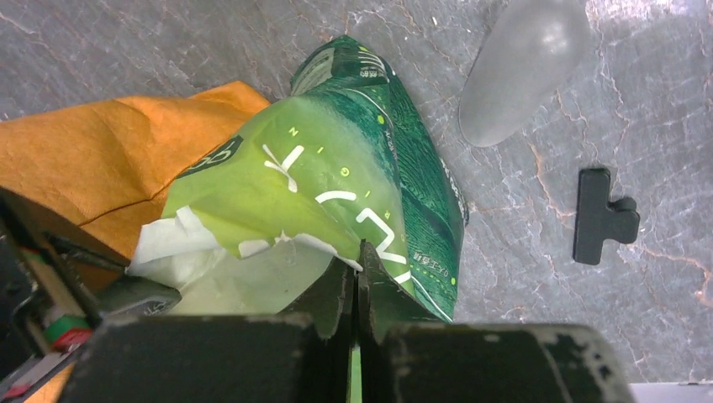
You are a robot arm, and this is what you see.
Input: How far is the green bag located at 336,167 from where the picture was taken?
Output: 5.7 in.
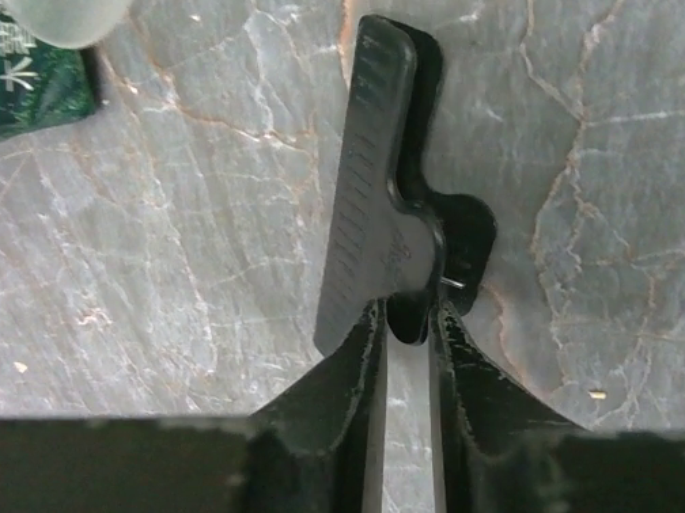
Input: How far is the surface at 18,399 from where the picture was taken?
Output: 13.2 in.
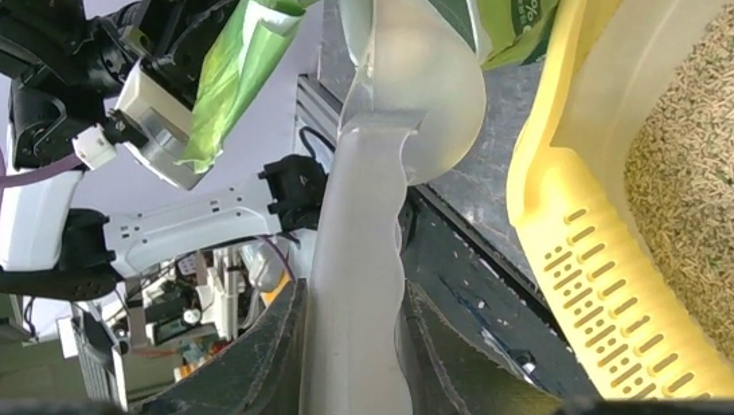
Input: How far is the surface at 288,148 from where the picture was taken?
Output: 41.3 in.
